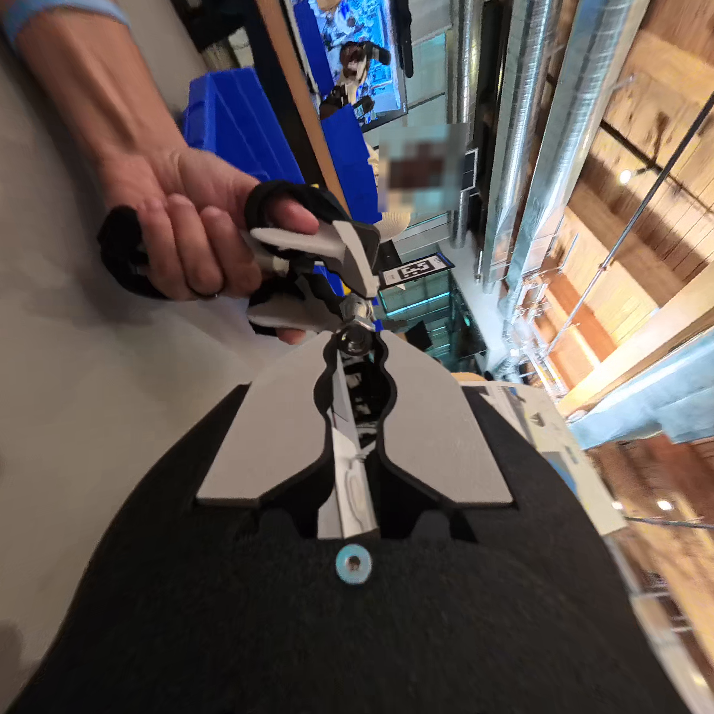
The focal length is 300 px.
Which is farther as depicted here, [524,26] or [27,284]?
[524,26]

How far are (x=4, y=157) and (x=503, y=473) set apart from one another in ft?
0.910

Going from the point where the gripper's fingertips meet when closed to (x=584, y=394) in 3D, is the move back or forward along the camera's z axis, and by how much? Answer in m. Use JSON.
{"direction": "forward", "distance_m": 3.644}

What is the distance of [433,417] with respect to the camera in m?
0.083

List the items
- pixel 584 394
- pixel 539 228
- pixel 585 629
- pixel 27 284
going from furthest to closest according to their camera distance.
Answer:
pixel 584 394 → pixel 539 228 → pixel 27 284 → pixel 585 629

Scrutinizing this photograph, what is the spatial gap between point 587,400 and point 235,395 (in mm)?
4719

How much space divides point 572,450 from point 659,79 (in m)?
3.086

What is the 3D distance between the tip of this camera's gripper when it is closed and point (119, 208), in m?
0.154

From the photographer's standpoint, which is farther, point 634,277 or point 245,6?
point 634,277

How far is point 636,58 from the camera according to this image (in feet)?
7.319

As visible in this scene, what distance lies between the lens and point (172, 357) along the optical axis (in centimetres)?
23.5

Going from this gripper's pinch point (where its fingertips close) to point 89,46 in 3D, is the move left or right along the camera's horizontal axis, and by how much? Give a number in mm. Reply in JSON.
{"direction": "left", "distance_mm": 163}

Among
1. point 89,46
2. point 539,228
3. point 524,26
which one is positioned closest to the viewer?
point 89,46

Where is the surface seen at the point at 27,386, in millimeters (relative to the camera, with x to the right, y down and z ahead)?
(-155, 14, 140)

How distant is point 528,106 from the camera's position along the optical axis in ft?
9.694

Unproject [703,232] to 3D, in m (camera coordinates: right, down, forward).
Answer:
(2.761, -0.996, 2.390)

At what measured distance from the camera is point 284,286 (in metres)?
0.210

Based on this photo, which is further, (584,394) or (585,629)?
(584,394)

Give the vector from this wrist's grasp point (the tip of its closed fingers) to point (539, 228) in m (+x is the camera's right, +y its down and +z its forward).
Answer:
(2.156, -1.509, 3.397)

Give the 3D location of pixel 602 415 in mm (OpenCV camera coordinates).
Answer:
(2489, 594, 3040)

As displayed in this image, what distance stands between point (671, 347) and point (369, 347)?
353.6 centimetres

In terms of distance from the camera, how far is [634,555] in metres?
4.357

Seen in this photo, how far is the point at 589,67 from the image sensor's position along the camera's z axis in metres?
2.174

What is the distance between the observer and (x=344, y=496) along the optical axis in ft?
1.626

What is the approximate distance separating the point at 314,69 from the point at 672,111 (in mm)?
2557

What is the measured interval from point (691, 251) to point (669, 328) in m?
0.790

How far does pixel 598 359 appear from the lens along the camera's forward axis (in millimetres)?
3734
